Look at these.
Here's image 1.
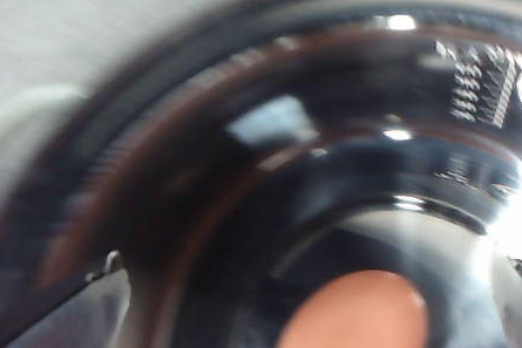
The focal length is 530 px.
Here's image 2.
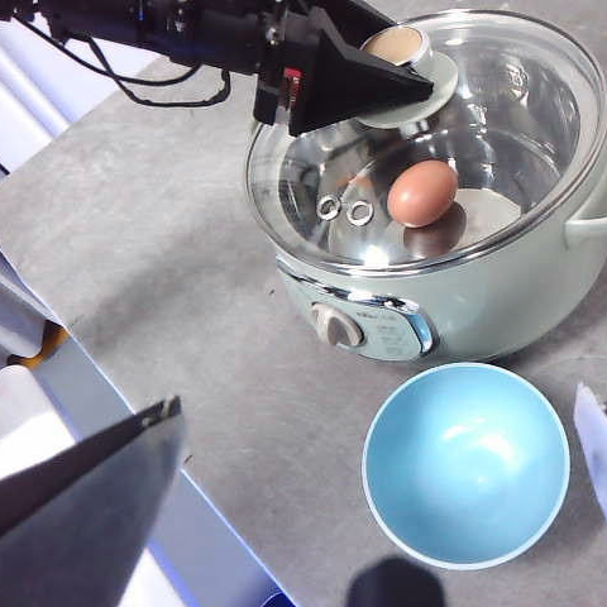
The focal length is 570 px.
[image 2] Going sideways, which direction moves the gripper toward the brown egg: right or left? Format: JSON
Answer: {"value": "right"}
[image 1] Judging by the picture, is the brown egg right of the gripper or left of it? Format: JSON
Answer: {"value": "right"}
